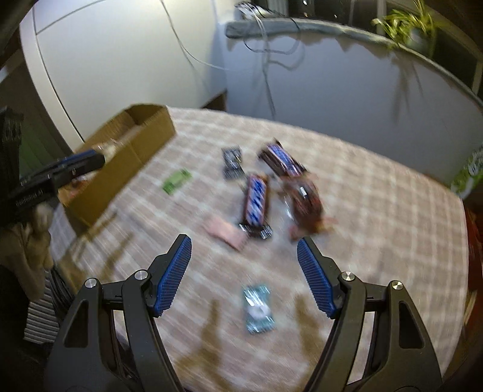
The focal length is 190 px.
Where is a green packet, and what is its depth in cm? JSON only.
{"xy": [181, 176], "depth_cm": 27.1}
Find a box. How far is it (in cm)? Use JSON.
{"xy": [143, 128], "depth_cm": 26.6}
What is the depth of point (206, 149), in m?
0.304
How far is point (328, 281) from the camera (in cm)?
6.9
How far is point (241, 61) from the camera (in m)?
0.618
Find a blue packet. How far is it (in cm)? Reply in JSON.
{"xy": [259, 320], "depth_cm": 14.3}
